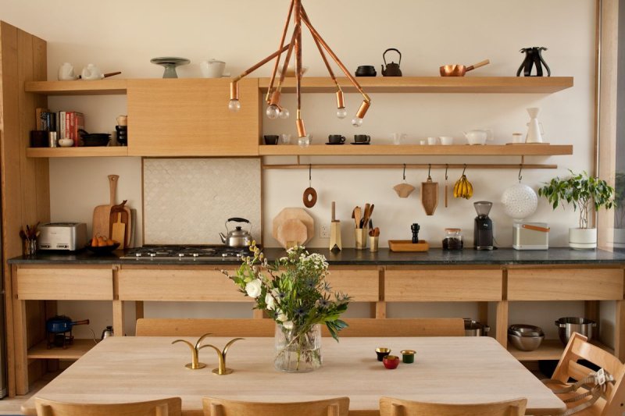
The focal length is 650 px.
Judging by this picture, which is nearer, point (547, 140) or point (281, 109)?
point (281, 109)

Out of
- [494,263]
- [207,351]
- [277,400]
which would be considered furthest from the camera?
[494,263]

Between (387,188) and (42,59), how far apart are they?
269cm

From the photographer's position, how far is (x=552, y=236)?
15.9 ft

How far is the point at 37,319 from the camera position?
184 inches

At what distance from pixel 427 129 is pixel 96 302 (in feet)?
9.13

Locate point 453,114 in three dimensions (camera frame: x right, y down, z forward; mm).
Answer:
(1036, -689, 4812)

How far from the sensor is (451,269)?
13.8 feet

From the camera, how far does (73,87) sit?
456 cm

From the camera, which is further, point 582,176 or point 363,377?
point 582,176

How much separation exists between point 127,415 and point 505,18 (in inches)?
156

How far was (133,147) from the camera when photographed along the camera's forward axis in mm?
4531

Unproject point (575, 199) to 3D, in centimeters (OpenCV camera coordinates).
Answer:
(183, -6, 457)

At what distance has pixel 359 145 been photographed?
4.50 m

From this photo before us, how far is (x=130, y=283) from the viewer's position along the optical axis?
4277 mm

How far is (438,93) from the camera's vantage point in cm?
479

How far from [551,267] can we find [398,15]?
6.84ft

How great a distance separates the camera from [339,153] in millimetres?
4504

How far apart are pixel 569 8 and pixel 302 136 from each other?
10.4 ft

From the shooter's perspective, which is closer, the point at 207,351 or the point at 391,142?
the point at 207,351

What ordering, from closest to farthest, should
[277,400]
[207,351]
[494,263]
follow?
[277,400] → [207,351] → [494,263]

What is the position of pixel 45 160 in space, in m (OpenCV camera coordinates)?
(-1.99, -0.36, 4.89)

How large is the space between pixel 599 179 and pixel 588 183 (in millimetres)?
253
